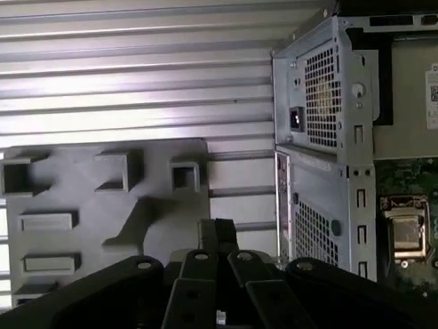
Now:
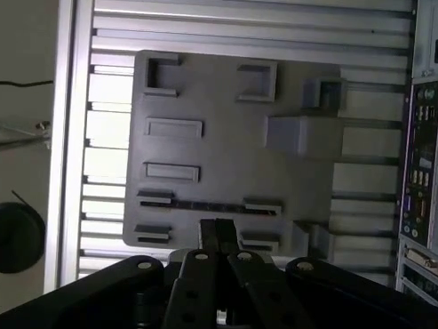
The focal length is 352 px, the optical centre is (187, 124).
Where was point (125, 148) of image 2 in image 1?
[7, 242]
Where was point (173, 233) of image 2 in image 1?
hidden
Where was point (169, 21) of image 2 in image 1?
[33, 115]
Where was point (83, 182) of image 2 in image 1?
out of view
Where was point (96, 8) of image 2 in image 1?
out of view
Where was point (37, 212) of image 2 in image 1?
hidden
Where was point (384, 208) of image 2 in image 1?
hidden
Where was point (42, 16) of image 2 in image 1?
out of view
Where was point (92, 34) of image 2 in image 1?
out of view
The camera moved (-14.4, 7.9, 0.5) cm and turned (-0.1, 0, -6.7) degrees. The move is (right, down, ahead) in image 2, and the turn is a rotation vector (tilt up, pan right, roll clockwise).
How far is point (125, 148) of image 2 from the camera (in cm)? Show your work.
Same point in image 1: (7, 242)
Lens distortion: small
Corrected for the turn = (7, 242) rotated by (0.1, 0, 6.7) degrees = (-5, 220)
Parallax in x = -5 - 125 = -130 px
Pixels from centre = -5 - 187 = -192 px
Depth = (focal length * move right - pixels from centre * move ahead) / parallax = (352 * (-14.4) - (-192) * 0.5) / (-130) = (-5068.8 - (-96)) / (-130) = -4972.8 / (-130) = 38.3 cm
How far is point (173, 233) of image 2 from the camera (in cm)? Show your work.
Same point in image 1: hidden, so can't triangulate
Depth: about 36.8 cm
